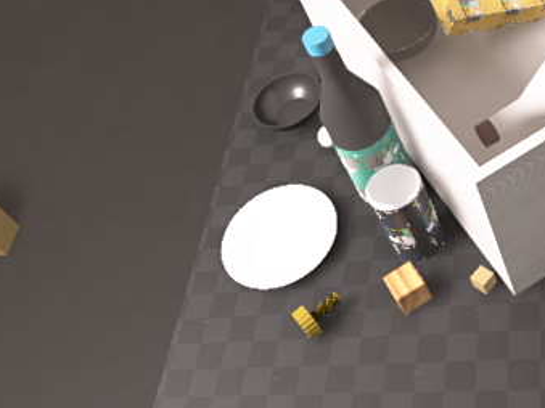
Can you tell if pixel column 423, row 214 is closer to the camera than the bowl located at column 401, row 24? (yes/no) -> Yes.
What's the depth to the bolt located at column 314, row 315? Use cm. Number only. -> 104.7
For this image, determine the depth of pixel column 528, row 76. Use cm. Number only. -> 116.1
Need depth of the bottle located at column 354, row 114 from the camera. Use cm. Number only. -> 96.5
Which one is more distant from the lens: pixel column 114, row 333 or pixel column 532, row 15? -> pixel column 114, row 333
